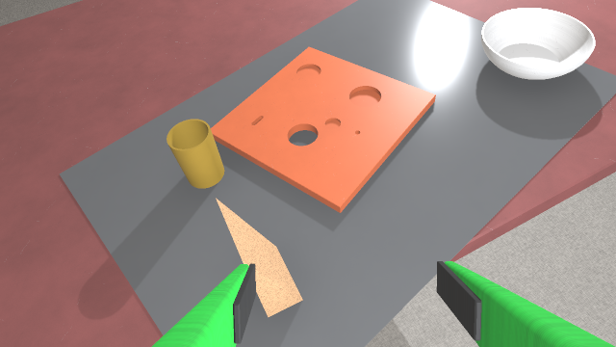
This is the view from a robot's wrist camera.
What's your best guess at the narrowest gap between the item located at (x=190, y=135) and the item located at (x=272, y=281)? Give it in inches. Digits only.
4
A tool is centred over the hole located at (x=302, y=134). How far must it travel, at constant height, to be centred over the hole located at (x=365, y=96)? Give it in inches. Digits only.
4
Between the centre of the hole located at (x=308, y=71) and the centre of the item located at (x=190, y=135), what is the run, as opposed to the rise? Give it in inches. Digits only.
8
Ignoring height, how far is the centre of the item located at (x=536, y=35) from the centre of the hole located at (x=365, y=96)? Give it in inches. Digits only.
8
